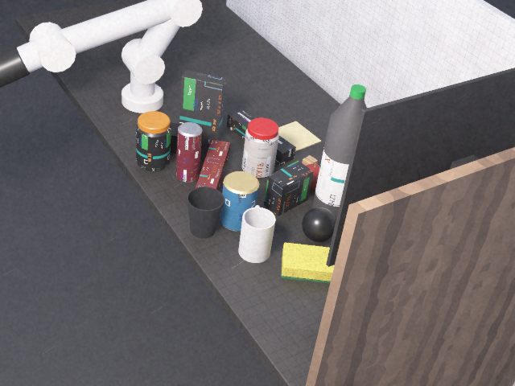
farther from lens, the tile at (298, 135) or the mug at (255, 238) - The tile
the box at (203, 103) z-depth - 1.8 metres
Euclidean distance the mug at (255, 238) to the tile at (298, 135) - 0.5 metres
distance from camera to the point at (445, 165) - 1.4 metres
